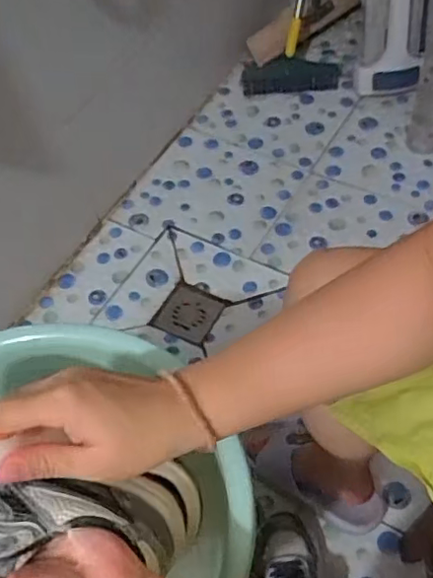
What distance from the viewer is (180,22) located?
4.092 ft

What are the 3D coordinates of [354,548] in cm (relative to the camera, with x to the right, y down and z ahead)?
(19.2, 36.0, 73.8)

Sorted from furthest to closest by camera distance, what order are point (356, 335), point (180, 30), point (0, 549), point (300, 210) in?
point (180, 30)
point (300, 210)
point (356, 335)
point (0, 549)

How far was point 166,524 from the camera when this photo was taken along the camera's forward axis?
0.35m

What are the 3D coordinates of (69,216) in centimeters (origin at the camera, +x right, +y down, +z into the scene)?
(-26.7, -12.2, 109.0)

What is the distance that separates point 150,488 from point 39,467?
0.09m

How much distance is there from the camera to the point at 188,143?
1243 millimetres

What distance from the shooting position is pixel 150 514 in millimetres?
343

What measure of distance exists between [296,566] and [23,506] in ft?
1.57

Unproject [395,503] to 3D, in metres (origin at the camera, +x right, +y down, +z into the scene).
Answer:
(0.255, 0.305, 0.767)

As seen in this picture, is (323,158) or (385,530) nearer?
(385,530)

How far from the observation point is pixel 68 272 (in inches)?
42.37

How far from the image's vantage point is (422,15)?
4.060ft

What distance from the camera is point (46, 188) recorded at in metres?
1.02

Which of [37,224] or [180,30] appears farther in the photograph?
[180,30]

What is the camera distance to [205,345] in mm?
976

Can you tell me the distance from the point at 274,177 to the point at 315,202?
0.332 ft

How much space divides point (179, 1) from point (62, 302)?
0.63 m

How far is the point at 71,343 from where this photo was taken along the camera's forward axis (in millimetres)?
502

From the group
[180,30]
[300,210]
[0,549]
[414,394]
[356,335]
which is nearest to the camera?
[0,549]

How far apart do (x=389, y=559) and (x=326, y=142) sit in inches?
32.66

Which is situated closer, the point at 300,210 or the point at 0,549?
the point at 0,549

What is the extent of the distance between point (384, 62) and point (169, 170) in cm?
48.5
